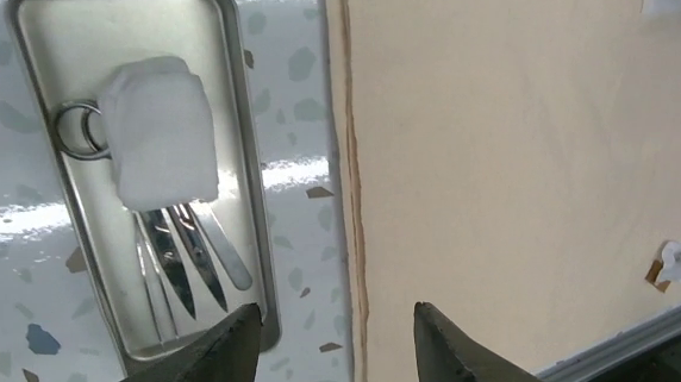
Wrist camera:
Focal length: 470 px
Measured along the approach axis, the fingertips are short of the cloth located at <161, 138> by 0.099m.
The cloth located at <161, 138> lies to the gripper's left.
